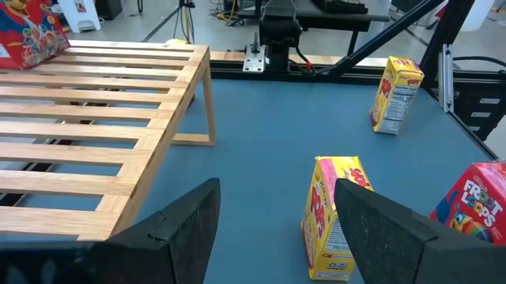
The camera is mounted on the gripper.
how far to strafe and how far to raise or lower to aim at the wooden rack located at (100,68) Answer: Left: 7.3 inches; up: 1.5 inches
Left or right: which way must the jaws travel to line up with the red box located at (470,209)? Answer: Right
how far ahead of the gripper tips is the red box located at (470,209) along its axis Answer: 4.7 inches
Depth estimate for the wooden rack located at (100,68), please. Answer: 11.4 inches
